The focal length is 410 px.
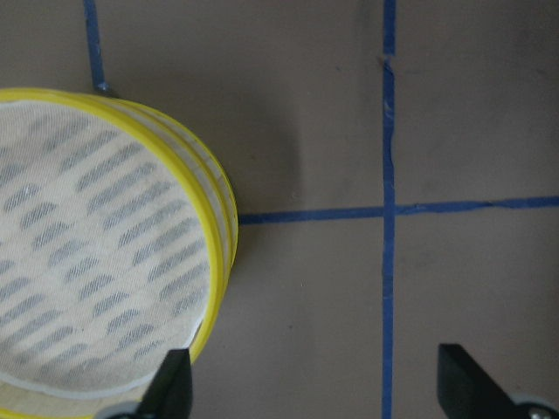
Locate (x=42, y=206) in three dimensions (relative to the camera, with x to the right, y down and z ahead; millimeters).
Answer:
(-172, -2, 291)

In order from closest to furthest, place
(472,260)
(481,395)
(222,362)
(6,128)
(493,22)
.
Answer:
(481,395) → (6,128) → (493,22) → (472,260) → (222,362)

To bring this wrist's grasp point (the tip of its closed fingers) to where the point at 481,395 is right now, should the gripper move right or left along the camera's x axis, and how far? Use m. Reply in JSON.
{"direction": "right", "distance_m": 0.045}

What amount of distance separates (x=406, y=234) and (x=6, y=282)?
351 mm

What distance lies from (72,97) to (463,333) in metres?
0.426

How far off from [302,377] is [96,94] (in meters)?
0.364

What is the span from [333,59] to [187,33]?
13.8 centimetres

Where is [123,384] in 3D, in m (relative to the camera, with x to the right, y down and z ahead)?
(-0.116, 0.129, 0.299)

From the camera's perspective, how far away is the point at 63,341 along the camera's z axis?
0.306 meters

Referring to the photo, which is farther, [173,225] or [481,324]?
[481,324]

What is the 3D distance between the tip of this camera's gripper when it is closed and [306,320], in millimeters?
284

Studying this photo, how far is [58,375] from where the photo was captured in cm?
30.6

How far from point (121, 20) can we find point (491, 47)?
342 millimetres

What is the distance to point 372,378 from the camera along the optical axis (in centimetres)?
45.0

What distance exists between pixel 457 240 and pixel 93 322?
0.341 metres

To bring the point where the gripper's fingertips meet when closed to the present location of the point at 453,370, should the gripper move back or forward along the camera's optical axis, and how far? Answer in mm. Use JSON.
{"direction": "back", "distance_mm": 27}

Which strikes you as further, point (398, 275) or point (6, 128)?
point (398, 275)

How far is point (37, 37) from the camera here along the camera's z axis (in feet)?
1.238

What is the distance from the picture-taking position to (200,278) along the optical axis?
0.942 ft

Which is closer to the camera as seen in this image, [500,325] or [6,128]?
[6,128]

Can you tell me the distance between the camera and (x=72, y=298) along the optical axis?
303 mm

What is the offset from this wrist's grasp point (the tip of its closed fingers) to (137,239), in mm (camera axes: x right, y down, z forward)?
(-115, -36, 133)

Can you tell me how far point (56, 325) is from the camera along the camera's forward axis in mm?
305

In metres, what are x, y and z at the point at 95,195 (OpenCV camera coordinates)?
(-0.132, -0.010, 0.289)

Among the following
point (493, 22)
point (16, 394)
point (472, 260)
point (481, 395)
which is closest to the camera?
point (481, 395)

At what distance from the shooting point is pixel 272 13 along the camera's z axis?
0.372m

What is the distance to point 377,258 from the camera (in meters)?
0.419
